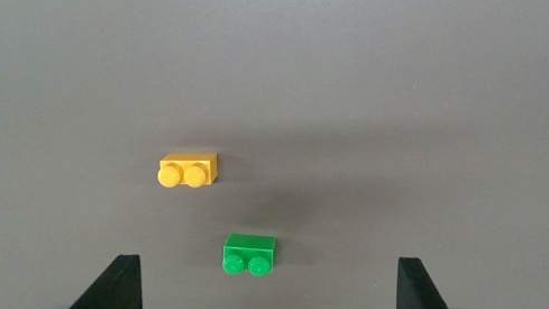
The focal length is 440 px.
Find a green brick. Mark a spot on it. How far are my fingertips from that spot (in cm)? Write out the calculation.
Where the fingertips would meet: at (271, 267), depth ≈ 16.4 cm
Green brick: at (249, 253), depth ≈ 53.8 cm
Ahead = object depth - fingertip depth = 53.8 - 16.4 = 37.4 cm
Right of the fingertips ≈ -5.0 cm
Down from the fingertips ≈ 12.4 cm
Distance = √(ahead² + right² + down²) = √(37.4² + (-5.0)² + 12.4²) = 39.7 cm
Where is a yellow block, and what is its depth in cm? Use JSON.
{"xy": [189, 169], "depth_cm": 51.7}
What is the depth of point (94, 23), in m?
0.543
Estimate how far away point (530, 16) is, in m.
0.532
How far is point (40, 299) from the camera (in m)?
0.599
